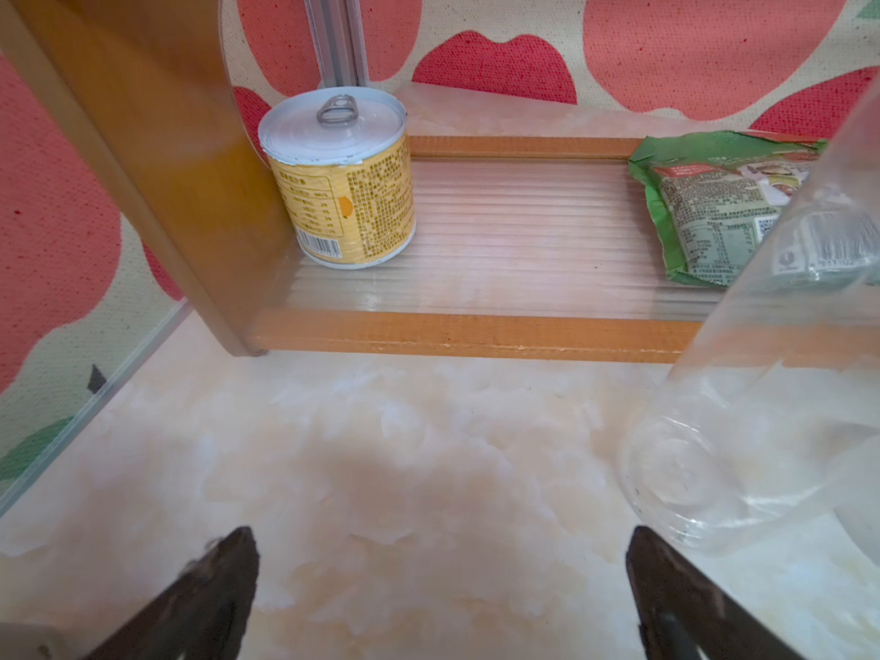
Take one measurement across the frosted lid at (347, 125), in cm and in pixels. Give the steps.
Real span ≈ 7.4 cm
Opposite edges: (258, 129), (404, 123)
Span in pixels = √((404 − 258)² + (129 − 123)²) = 146 px
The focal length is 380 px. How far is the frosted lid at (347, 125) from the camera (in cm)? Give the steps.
Depth = focal length × real span ÷ span in pixels = 380 × 7.4 ÷ 146 = 19.3 cm
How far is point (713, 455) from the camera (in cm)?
16.9
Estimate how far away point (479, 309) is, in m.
0.22
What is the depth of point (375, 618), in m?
0.14
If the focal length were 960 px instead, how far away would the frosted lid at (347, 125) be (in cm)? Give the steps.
Depth = focal length × real span ÷ span in pixels = 960 × 7.4 ÷ 146 = 48.7 cm
